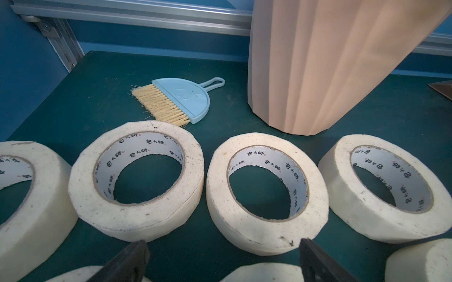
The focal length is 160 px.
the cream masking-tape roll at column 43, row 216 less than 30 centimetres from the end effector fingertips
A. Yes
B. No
A
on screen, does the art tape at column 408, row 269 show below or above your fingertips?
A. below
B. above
A
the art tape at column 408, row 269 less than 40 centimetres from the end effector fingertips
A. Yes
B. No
A
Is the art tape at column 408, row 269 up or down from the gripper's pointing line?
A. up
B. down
B
